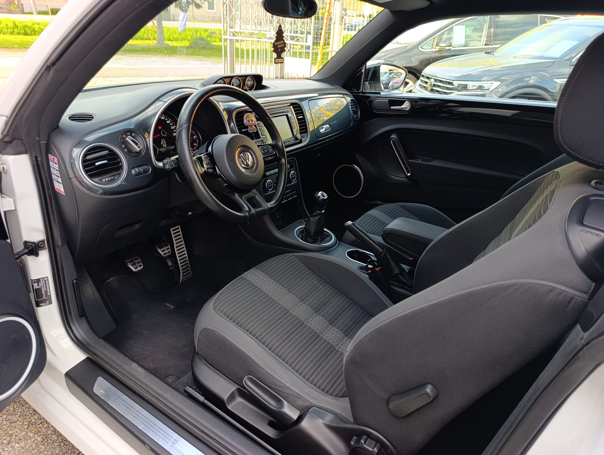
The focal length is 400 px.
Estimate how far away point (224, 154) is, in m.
1.030
